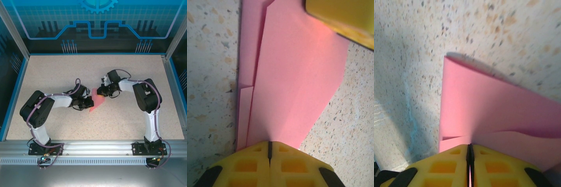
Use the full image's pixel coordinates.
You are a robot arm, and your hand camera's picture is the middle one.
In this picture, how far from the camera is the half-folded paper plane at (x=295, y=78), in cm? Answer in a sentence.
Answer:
Relative to the camera, the half-folded paper plane at (x=295, y=78) sits at a depth of 9.6 centimeters.
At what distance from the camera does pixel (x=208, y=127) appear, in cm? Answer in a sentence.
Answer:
The camera is separated from pixel (x=208, y=127) by 6.7 centimeters.
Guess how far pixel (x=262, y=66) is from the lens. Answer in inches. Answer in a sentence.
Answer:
The depth of pixel (x=262, y=66) is 3.0 inches.
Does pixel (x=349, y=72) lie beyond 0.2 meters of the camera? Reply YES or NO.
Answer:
NO
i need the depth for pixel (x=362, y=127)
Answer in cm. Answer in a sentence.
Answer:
Pixel (x=362, y=127) sits 20.0 centimeters from the camera.
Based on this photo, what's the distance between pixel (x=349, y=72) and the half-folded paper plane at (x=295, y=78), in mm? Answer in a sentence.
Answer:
The distance of pixel (x=349, y=72) from the half-folded paper plane at (x=295, y=78) is about 70 millimeters.
